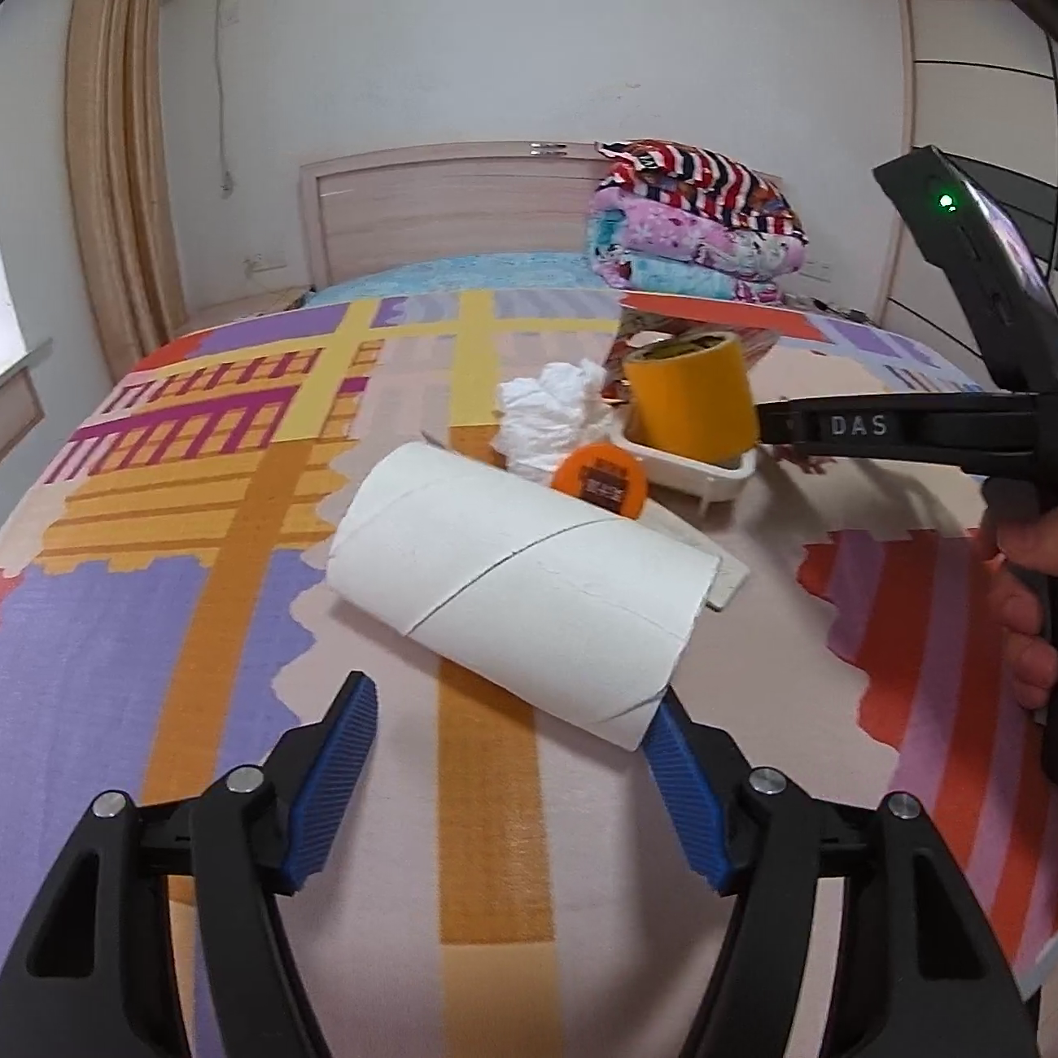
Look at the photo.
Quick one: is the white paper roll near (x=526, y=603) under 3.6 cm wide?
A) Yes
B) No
B
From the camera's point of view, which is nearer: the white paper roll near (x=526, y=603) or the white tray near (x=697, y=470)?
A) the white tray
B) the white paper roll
B
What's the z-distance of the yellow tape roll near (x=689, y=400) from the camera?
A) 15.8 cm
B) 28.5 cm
A
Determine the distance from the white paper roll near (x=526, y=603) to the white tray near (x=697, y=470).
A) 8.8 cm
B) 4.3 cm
A
